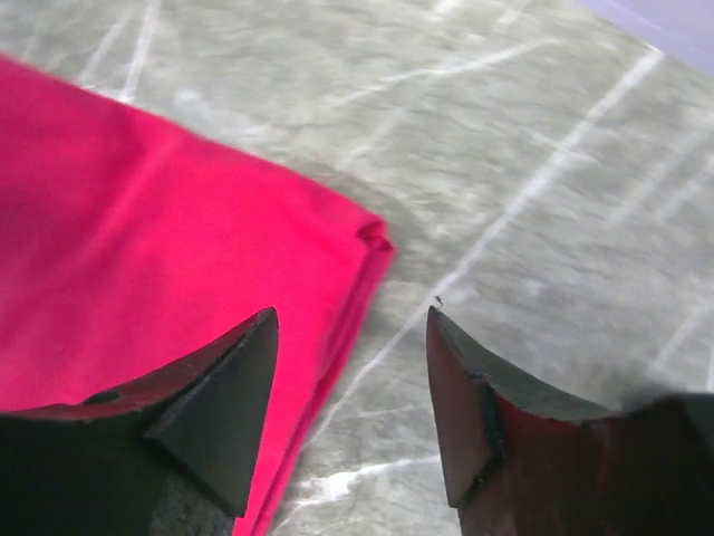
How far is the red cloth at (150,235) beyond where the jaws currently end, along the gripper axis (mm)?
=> Estimated 51 mm.
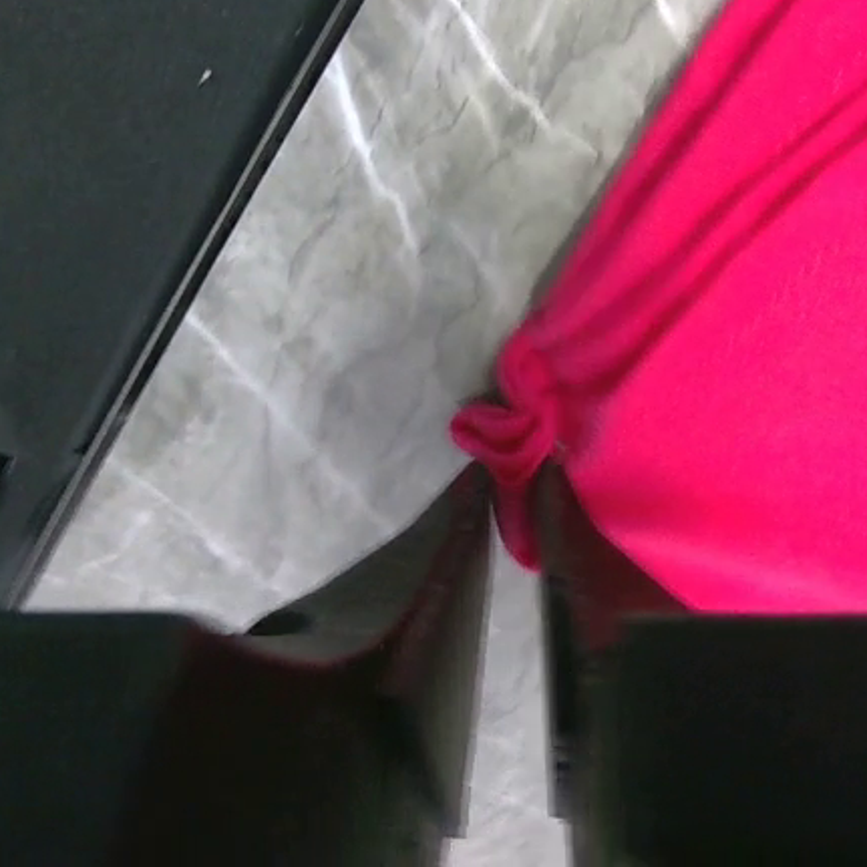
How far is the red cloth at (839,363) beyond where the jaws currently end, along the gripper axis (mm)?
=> Estimated 9 mm.
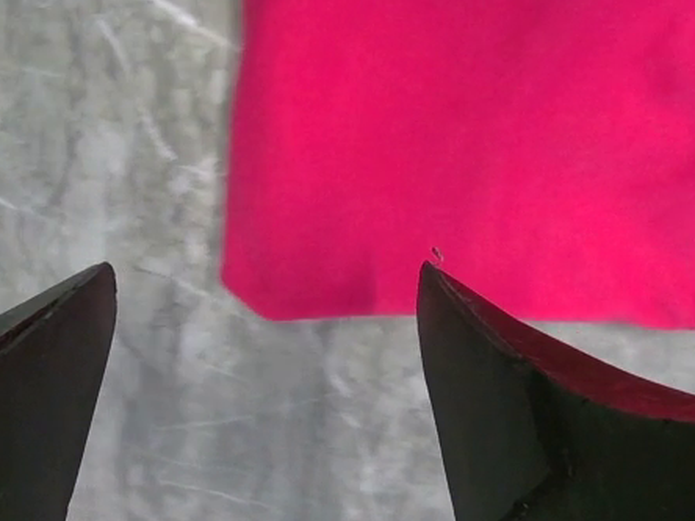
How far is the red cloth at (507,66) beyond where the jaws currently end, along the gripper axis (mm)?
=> Estimated 69 mm.
